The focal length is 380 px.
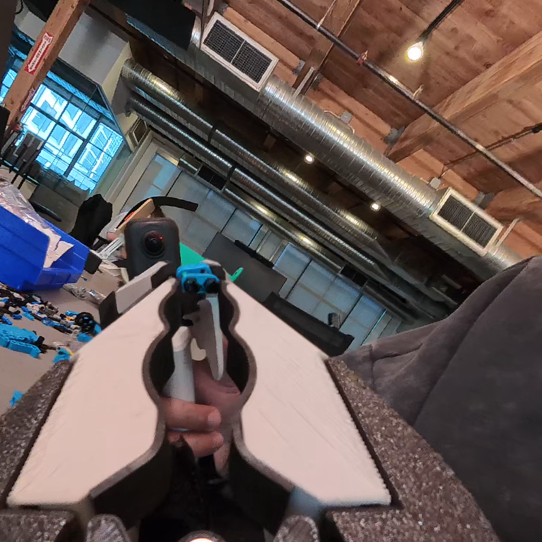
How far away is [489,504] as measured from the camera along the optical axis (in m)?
0.254

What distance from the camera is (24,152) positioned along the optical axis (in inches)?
144.22

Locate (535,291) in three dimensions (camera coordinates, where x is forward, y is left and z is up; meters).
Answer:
(0.324, -0.193, -0.021)

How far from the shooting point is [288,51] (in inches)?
172.27

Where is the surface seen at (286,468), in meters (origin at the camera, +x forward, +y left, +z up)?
(0.065, -0.002, -0.036)

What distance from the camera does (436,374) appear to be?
0.356m

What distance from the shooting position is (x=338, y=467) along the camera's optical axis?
0.221 feet

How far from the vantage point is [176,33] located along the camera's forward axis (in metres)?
0.905

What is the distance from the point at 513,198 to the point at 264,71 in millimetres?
2718

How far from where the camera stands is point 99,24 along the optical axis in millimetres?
4975

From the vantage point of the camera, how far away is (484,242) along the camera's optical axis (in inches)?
160.08

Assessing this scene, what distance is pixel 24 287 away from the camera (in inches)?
20.66

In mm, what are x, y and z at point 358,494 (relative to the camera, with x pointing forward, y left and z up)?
(63, -14, -39)
